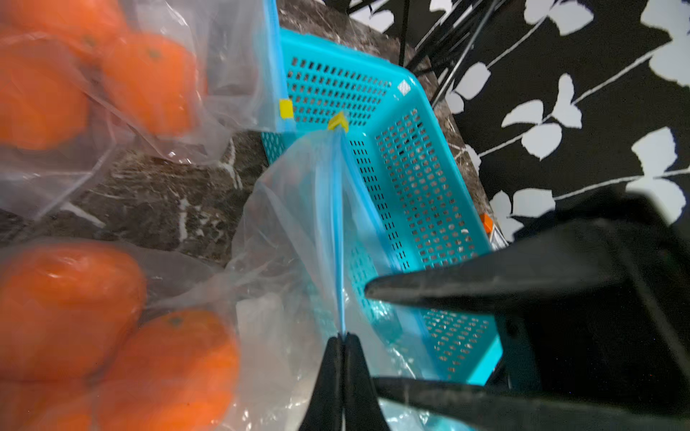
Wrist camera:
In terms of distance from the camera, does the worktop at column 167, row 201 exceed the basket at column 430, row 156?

No.

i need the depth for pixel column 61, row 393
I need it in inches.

~5.1 in.

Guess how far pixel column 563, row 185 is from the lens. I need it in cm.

~58.7 cm.

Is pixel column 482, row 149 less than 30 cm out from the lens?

No.

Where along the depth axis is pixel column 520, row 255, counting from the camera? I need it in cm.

~8.4 cm.

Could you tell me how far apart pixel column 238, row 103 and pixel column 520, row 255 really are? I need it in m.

~0.191 m.

